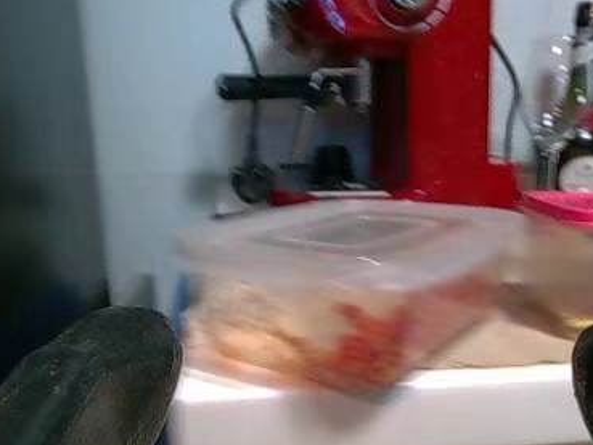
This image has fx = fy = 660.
- camera to the point at column 436, row 437 distance pls
[a] 174.9 centimeters
[b] 98.3 centimeters
[c] 31.0 centimeters
[d] 55.2 centimeters
- c
- For the log: distance between the point at column 410, row 167 and the point at column 307, row 84?
[a] 8.0 centimeters
[b] 13.7 centimeters
- b
- Where along the depth axis is the point at column 270, row 289, counting from the camera?
[a] 11.8 centimeters
[b] 29.4 centimeters
[c] 18.6 centimeters
- b
